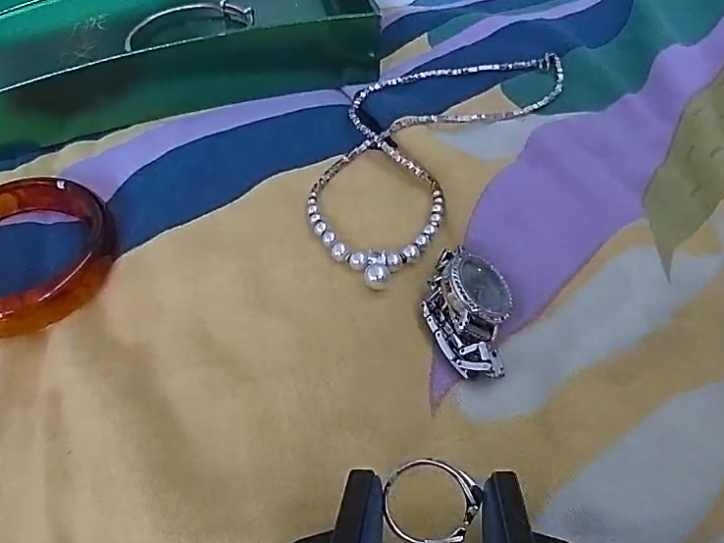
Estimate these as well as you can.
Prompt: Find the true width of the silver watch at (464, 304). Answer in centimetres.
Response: roughly 2.4 centimetres

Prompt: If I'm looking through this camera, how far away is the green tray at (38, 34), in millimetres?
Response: roughly 287 millimetres

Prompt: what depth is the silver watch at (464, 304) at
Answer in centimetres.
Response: roughly 17.0 centimetres

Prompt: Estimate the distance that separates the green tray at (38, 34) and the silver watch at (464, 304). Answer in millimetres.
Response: roughly 332 millimetres

